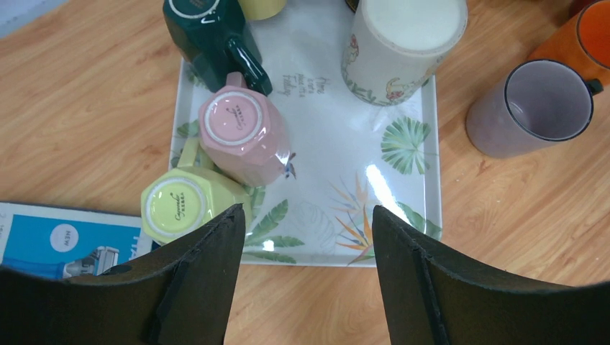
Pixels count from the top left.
**Question:** What's the depth of the spot at (x=322, y=52) in this frame? I need it in cm.
**Answer:** 39.3 cm

**Question:** What's the depth of the spot at (x=222, y=55) in this frame? I need it in cm.
**Answer:** 30.9 cm

**Question:** What's the depth of the spot at (x=105, y=70) in this frame? I need it in cm.
**Answer:** 38.7 cm

**Question:** What's the depth of the spot at (x=580, y=301) in this frame? I need it in cm.
**Answer:** 4.1 cm

**Question:** What's the depth of the spot at (x=404, y=255) in this frame? I need it in cm.
**Answer:** 10.0 cm

